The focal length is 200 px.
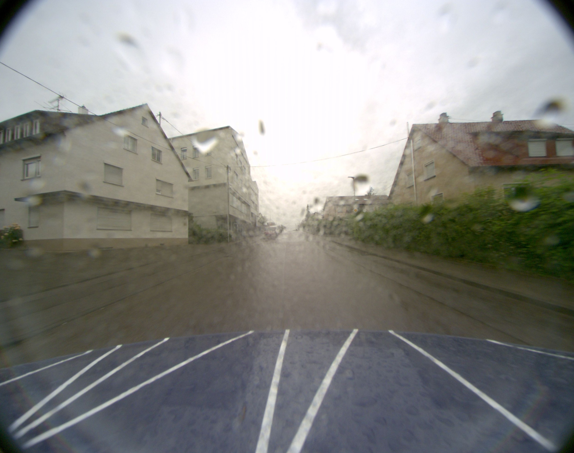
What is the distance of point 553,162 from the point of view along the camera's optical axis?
11.9 m

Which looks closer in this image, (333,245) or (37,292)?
(37,292)

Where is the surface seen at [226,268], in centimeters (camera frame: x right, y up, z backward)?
(-269, -173, -877)

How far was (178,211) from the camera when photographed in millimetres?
19322

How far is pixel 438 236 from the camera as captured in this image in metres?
8.27

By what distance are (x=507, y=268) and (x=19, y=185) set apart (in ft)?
81.3

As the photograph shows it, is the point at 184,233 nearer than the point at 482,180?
No

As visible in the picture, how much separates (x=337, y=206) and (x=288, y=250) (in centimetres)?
3618

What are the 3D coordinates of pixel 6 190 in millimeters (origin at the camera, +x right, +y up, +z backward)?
(-18353, 2504, -13130)

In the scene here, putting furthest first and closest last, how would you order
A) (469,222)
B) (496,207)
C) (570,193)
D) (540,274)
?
1. (469,222)
2. (496,207)
3. (540,274)
4. (570,193)

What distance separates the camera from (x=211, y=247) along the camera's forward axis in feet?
54.4

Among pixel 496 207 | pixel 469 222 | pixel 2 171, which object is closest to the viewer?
pixel 496 207

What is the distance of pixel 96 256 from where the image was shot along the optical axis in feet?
35.5

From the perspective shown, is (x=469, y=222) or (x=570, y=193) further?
(x=469, y=222)

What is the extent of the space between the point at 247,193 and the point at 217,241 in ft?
65.6

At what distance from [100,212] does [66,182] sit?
235 centimetres

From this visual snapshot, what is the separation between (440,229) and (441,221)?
1.03 feet

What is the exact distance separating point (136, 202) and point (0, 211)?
7577 millimetres

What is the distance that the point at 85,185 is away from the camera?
12.5 m

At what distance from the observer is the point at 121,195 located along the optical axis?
47.7 ft

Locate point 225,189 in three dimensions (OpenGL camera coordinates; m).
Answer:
(-8.09, 5.12, -26.23)

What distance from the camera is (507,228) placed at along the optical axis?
18.8 feet

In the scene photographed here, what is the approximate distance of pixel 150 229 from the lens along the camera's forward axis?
1667 cm
